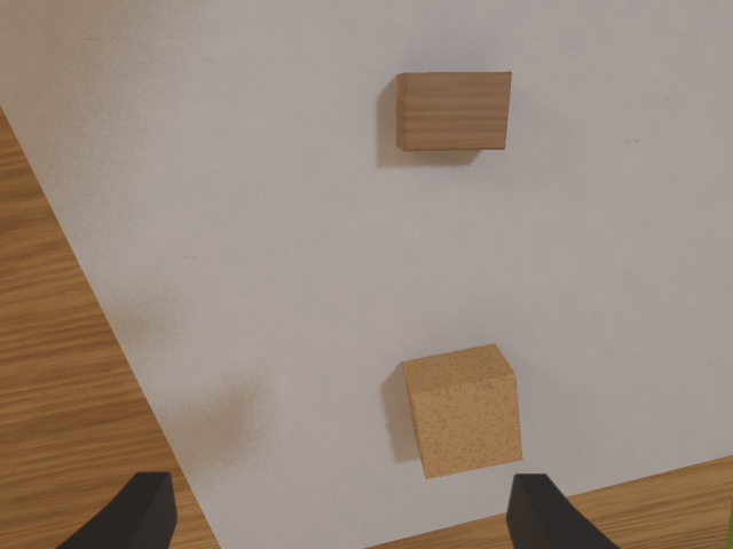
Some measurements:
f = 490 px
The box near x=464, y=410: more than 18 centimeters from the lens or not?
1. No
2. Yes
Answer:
2
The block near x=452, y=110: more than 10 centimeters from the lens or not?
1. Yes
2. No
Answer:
1
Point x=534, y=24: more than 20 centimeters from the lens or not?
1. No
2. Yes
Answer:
2
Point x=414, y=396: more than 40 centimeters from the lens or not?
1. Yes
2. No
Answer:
2
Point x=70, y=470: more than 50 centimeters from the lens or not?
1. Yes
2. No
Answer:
2
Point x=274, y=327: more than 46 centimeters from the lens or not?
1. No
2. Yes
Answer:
1
